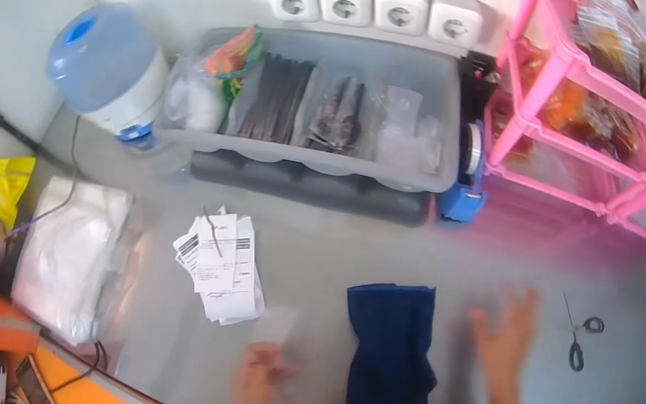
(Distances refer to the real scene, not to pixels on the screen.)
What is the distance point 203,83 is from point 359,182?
13.21 inches

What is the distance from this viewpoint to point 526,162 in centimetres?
56.7

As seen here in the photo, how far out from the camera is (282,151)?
21.30 inches

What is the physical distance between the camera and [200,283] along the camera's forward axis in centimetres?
48.0

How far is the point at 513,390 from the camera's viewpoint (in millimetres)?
332

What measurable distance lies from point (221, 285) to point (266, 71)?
1.355 feet

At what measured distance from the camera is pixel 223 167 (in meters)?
0.660

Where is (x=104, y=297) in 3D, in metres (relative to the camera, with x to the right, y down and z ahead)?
(-0.401, 0.169, 0.502)

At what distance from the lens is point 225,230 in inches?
20.33

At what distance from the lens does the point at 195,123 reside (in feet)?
1.873

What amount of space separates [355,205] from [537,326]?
392 millimetres

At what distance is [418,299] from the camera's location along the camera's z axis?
18.31 inches

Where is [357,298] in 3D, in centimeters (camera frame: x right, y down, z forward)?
(5.2, 13.8, 47.3)

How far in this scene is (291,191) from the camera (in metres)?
0.668

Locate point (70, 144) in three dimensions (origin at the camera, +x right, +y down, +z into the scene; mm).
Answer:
(-641, -169, 676)

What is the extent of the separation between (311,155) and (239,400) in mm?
372

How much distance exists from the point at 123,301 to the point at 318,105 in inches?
20.03
